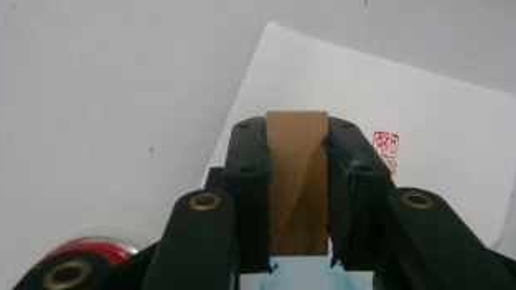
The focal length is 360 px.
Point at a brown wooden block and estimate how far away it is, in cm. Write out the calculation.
Location: (295, 127)
Opposite edges: (296, 112), (296, 254)
Size in pixels = 254 - 112 = 142 px
Physical size: about 4.0 cm
Depth = focal length * physical size / size in pixels = 360 * 4.0 / 142 = 10.1 cm
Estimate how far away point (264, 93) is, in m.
0.202
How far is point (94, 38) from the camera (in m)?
0.221
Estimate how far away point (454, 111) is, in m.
0.190
